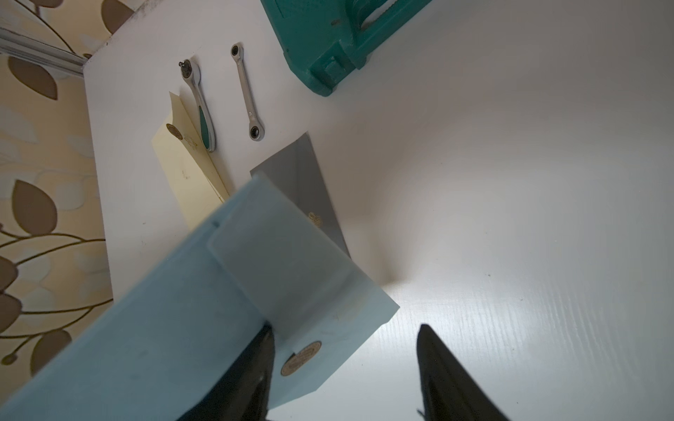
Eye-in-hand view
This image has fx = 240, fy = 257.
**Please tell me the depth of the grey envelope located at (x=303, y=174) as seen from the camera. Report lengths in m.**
Roughly 0.314 m.

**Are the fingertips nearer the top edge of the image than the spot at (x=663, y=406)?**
Yes.

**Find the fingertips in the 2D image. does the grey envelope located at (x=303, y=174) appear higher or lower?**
Higher.

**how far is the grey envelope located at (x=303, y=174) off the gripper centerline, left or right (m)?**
Left 0.055 m.

